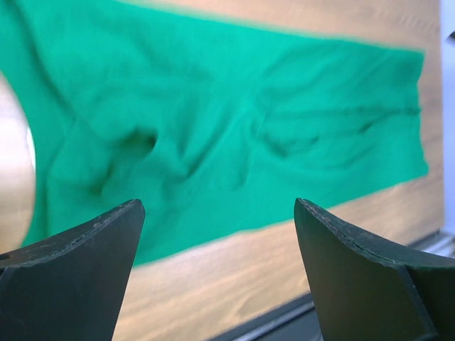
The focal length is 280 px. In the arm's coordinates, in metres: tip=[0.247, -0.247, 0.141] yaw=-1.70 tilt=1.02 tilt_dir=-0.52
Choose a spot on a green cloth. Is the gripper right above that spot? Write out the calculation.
Green cloth: pixel (215, 122)
Where the gripper would land: (149, 194)
Gap right in the image ≈ 0.068 m
Gap up in the image ≈ 0.073 m
Image right, in the arm's axes = (cos(yaw), sin(yaw)) = (cos(-1.70), sin(-1.70)) = (-0.129, -0.992)
Image up, in the arm's axes = (-sin(yaw), cos(yaw)) = (0.992, -0.129)
Move = gap right × image right + gap up × image up = 0.068 × (-0.129, -0.992) + 0.073 × (0.992, -0.129) = (0.064, -0.077) m
New position = tip + move = (0.247, -0.247) + (0.064, -0.077) = (0.311, -0.324) m
Length of the move = √(0.064² + (-0.077)²) = 0.100 m
Lined up (within 0.02 m)? 0.100 ≥ 0.02, so no
